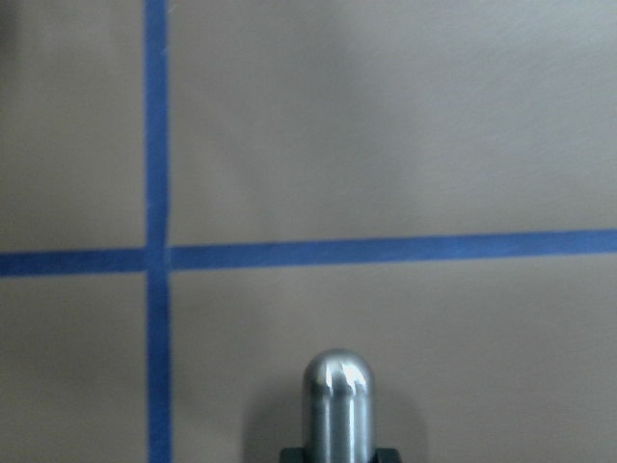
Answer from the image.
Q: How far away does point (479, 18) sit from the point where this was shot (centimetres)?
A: 18.2 centimetres
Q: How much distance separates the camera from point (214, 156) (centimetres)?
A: 18.1 centimetres
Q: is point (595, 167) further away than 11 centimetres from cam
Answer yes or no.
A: Yes
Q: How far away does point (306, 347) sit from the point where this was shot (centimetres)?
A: 17.7 centimetres
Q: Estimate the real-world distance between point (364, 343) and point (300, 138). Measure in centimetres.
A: 8.6 centimetres
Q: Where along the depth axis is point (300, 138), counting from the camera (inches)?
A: 7.1 inches
